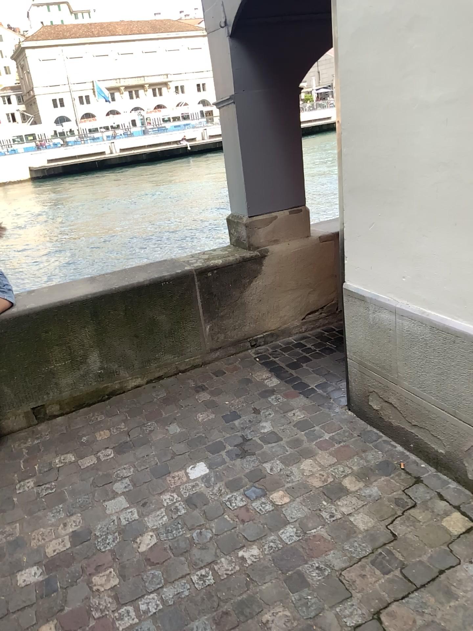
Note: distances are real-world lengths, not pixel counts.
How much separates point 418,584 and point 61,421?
2176 millimetres

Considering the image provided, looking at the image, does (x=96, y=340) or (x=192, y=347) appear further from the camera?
(x=192, y=347)

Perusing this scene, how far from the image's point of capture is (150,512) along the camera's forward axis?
7.43ft

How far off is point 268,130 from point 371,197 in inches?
56.7

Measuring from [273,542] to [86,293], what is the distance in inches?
73.5

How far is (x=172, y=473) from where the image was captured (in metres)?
2.51

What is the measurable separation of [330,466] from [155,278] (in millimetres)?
1621

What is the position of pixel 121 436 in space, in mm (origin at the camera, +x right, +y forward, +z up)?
(-634, 2891, -705)

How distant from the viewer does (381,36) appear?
1.98 meters

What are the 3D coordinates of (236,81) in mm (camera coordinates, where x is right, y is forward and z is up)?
(7, 3266, 1418)

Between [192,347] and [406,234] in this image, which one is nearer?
[406,234]

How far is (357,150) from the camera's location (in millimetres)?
2248

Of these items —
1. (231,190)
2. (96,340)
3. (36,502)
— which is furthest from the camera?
(231,190)

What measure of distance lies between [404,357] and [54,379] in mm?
2060

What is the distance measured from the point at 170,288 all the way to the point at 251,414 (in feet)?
3.23

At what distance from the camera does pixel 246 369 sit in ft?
11.2

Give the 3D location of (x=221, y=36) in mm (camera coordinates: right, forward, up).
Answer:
(-85, 3258, 1691)

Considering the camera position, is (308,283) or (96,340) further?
(308,283)

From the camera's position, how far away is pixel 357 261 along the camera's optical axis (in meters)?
2.43

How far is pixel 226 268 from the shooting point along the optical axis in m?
3.51

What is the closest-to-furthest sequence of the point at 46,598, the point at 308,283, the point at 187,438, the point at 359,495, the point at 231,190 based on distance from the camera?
1. the point at 46,598
2. the point at 359,495
3. the point at 187,438
4. the point at 231,190
5. the point at 308,283

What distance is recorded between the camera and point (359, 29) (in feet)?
6.88

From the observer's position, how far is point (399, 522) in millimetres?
2012
